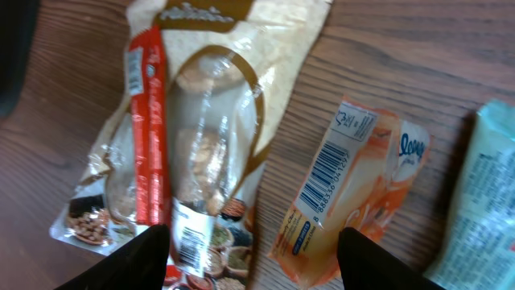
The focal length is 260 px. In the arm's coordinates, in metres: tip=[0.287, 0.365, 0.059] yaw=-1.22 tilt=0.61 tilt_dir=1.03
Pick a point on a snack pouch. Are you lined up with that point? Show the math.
Snack pouch: at (475, 263)
Going straight down, the gripper lands at: (301, 206)
Gap right in the image ~ 0.075 m
Gap up in the image ~ -0.009 m
Image right, in the arm's axes = (cos(yaw), sin(yaw)) = (cos(-1.22), sin(-1.22)) = (0.344, -0.939)
Image up, in the arm's axes = (-sin(yaw), cos(yaw)) = (0.939, 0.344)
Move = gap right * image right + gap up * image up = 0.075 * (0.344, -0.939) + (-0.009) * (0.939, 0.344) = (0.017, -0.074) m
New position = tip + move = (0.287, 0.365) + (0.017, -0.074) = (0.304, 0.291) m
Length of the move = sqrt(0.017**2 + (-0.074)**2) = 0.076 m
Lined up (within 0.02 m)? 0.076 >= 0.02, so no
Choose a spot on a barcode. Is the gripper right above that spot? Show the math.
Barcode: at (134, 55)
Going straight down, the gripper lands at: (301, 206)
Gap right in the image ~ -0.106 m
Gap up in the image ~ 0.096 m
Image right, in the arm's axes = (cos(yaw), sin(yaw)) = (cos(-1.22), sin(-1.22)) = (0.344, -0.939)
Image up, in the arm's axes = (-sin(yaw), cos(yaw)) = (0.939, 0.344)
Move = gap right * image right + gap up * image up = -0.106 * (0.344, -0.939) + 0.096 * (0.939, 0.344) = (0.054, 0.133) m
New position = tip + move = (0.287, 0.365) + (0.054, 0.133) = (0.341, 0.498) m
Length of the move = sqrt(0.054**2 + 0.133**2) = 0.144 m
Lined up (within 0.02 m)? 0.144 >= 0.02, so no
